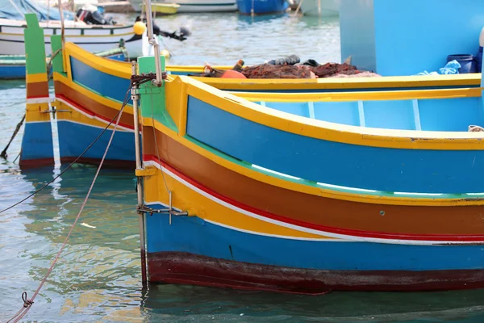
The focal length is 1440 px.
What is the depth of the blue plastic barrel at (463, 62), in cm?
1542.2
